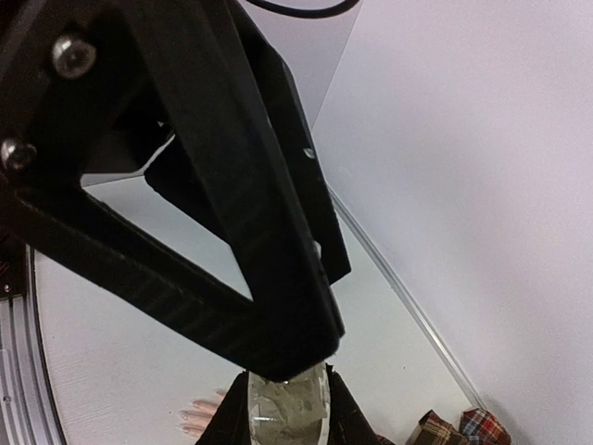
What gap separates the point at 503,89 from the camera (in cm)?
44.0

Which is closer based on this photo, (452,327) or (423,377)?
(423,377)

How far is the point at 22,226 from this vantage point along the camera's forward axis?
4.4 cm

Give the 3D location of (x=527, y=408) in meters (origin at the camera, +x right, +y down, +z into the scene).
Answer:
(0.502, 0.391, 0.463)

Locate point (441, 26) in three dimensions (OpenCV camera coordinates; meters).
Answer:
(0.301, -0.390, 0.502)

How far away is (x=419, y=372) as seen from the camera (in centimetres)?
56.5

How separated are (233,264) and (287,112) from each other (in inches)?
21.41

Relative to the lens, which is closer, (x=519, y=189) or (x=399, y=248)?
(x=519, y=189)

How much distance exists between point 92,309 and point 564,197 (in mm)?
817

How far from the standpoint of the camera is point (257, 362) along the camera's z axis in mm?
51

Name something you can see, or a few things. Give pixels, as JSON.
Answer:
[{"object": "small clear bottle", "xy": [285, 408]}]

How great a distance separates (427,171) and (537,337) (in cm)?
40.9

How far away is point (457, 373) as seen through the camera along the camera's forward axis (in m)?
0.588

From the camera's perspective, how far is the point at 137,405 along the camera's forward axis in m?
0.390

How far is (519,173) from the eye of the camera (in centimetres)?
45.3

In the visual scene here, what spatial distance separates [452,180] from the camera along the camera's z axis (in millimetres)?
573

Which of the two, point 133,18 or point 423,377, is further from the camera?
point 423,377

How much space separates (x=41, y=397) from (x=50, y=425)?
4.6 centimetres
